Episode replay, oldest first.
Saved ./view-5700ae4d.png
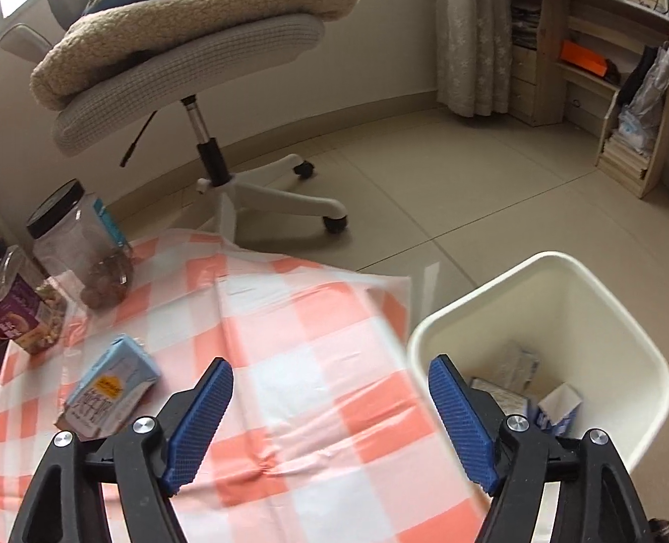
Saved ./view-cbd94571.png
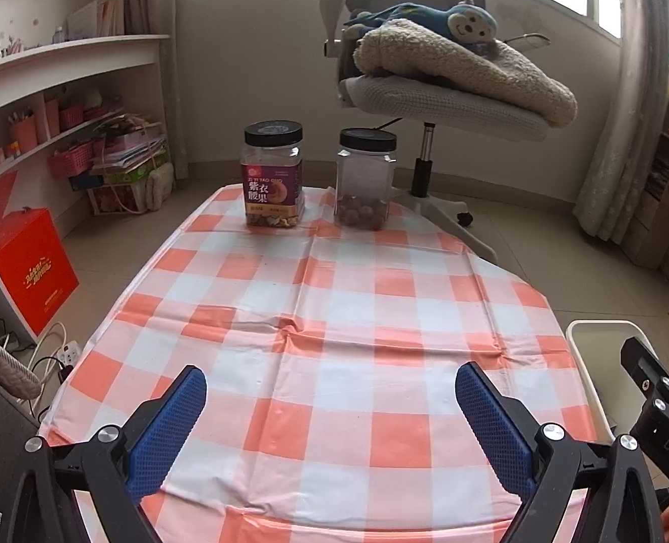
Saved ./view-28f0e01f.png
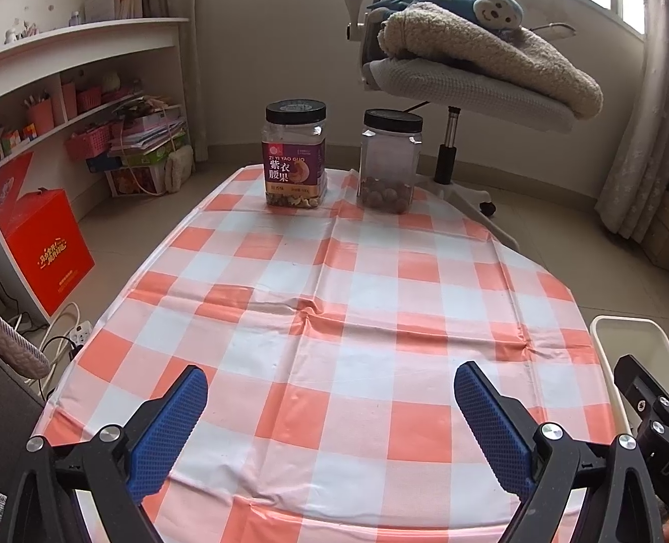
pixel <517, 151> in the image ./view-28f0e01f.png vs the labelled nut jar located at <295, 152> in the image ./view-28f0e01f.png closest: the labelled nut jar located at <295, 152> in the image ./view-28f0e01f.png
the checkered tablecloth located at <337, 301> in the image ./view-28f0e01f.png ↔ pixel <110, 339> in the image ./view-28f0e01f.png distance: 10.8 in
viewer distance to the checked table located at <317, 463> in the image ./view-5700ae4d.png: 7.4 in
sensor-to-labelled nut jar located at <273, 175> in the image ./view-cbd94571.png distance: 18.0 in
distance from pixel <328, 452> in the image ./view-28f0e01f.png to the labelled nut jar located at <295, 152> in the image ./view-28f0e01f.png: 15.5 in
